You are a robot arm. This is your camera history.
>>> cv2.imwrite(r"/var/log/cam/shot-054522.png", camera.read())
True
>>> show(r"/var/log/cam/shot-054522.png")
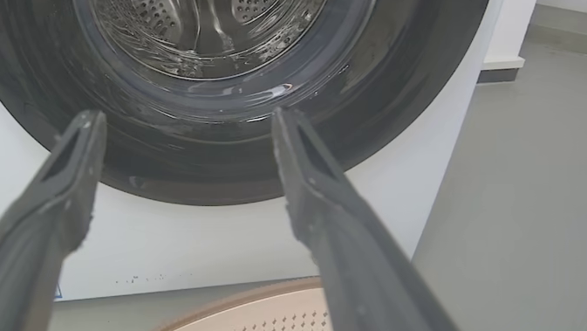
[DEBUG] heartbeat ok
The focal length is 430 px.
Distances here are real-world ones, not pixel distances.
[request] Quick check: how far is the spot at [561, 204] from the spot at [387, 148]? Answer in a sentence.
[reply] Between the spot at [561, 204] and the spot at [387, 148], the distance is 558 mm.
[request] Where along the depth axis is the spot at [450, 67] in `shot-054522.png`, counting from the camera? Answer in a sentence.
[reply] In camera coordinates, the spot at [450, 67] in `shot-054522.png` has a depth of 469 mm.
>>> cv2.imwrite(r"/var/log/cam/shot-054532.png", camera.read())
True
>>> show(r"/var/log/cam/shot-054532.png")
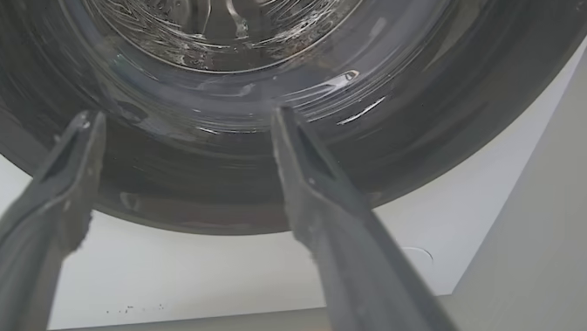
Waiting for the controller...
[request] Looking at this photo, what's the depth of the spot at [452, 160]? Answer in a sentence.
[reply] By my estimate, the spot at [452, 160] is 405 mm from the camera.
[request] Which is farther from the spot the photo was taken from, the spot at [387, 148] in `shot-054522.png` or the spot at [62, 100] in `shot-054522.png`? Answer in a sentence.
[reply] Ranking the spot at [387, 148] in `shot-054522.png` and the spot at [62, 100] in `shot-054522.png` by depth, the farther comes out as the spot at [387, 148] in `shot-054522.png`.
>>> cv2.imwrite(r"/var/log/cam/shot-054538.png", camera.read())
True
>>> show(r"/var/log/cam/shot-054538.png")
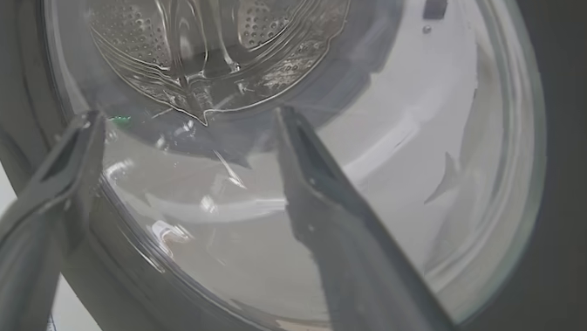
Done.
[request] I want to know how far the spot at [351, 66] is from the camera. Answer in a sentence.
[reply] From where the picture was taken, the spot at [351, 66] is about 478 mm away.
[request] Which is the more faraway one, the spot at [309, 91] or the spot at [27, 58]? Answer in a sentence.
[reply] As for the spot at [309, 91] and the spot at [27, 58], the farther away is the spot at [309, 91].
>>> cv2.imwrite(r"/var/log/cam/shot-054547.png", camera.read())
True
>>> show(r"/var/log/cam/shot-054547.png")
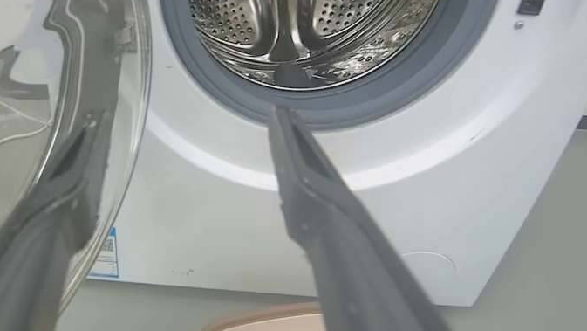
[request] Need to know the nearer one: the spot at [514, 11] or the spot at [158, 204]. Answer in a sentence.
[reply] Of the spot at [514, 11] and the spot at [158, 204], the lower depth value goes to the spot at [514, 11].
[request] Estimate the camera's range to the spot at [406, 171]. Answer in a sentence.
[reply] The camera sees the spot at [406, 171] at a depth of 562 mm.
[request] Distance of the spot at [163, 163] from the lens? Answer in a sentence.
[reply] The spot at [163, 163] sits 513 mm from the camera.
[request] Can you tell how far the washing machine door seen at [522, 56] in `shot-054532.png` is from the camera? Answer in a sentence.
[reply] The distance between the camera and the washing machine door seen at [522, 56] in `shot-054532.png` comes out to 353 mm.
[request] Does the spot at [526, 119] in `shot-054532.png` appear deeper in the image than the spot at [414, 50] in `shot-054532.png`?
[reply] yes
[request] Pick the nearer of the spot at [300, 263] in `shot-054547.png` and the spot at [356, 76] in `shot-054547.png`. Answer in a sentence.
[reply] Depth-wise, of the spot at [300, 263] in `shot-054547.png` and the spot at [356, 76] in `shot-054547.png`, the nearer is the spot at [356, 76] in `shot-054547.png`.
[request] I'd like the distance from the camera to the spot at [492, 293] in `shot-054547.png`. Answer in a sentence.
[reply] Looking through the camera, the spot at [492, 293] in `shot-054547.png` is about 811 mm away.
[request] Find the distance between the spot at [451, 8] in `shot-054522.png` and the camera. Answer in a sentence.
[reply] The depth of the spot at [451, 8] in `shot-054522.png` is 429 mm.
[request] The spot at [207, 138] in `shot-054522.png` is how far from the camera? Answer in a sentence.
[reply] The spot at [207, 138] in `shot-054522.png` lies at roughly 470 mm from the camera.
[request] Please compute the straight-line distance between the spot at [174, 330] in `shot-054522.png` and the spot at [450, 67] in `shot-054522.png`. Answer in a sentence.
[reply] As the crow flies, the spot at [174, 330] in `shot-054522.png` to the spot at [450, 67] in `shot-054522.png` is 401 mm.
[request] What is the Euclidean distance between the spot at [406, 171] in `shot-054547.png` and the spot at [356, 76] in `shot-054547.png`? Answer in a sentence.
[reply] Taking depth into account, the spot at [406, 171] in `shot-054547.png` and the spot at [356, 76] in `shot-054547.png` are 129 mm apart.
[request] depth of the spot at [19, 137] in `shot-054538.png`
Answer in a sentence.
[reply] Seen from the camera, the spot at [19, 137] in `shot-054538.png` lies at a depth of 353 mm.
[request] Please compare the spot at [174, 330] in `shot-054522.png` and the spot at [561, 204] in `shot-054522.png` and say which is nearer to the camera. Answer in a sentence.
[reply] Of the spot at [561, 204] in `shot-054522.png` and the spot at [174, 330] in `shot-054522.png`, the one nearer the lens is the spot at [174, 330] in `shot-054522.png`.
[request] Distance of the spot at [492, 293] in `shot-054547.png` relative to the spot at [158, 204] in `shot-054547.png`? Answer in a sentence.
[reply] The spot at [158, 204] in `shot-054547.png` and the spot at [492, 293] in `shot-054547.png` sit about 573 mm from each other.
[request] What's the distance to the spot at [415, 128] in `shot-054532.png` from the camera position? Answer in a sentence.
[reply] Measured from the camera, the spot at [415, 128] in `shot-054532.png` is 385 mm away.
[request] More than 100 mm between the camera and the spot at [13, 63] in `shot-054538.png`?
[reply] yes
